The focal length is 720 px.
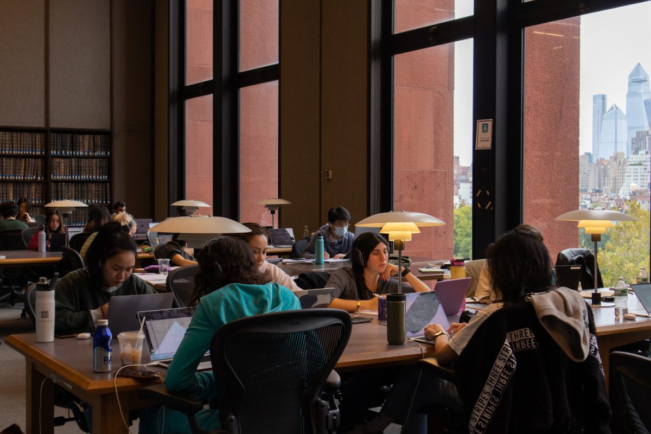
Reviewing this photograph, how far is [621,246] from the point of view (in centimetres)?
525

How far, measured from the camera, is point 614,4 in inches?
209

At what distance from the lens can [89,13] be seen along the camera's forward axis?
10.9 meters

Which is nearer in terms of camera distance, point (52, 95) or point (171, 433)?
point (171, 433)

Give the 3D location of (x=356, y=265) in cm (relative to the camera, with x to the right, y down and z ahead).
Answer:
(17, 26, 398)

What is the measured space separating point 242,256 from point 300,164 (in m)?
6.00

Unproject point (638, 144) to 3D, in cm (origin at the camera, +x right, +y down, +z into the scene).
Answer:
(222, -51, 514)

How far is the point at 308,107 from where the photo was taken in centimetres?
830

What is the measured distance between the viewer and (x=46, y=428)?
284cm

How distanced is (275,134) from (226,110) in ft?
3.33

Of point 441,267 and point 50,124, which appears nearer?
point 441,267

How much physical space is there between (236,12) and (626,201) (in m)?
6.18

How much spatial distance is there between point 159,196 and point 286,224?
3.43 m

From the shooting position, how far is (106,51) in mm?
11125

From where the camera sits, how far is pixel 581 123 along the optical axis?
5.58m

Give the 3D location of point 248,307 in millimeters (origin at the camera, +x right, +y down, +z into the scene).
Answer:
(-252, 298, 2377)

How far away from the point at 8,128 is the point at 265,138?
3.92m

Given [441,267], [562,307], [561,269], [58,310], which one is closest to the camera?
[562,307]

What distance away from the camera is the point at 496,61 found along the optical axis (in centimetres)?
604

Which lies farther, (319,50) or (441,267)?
(319,50)

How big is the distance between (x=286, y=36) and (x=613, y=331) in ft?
20.5

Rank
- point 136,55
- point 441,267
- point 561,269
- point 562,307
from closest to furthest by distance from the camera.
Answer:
1. point 562,307
2. point 561,269
3. point 441,267
4. point 136,55

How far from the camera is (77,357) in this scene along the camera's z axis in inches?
103
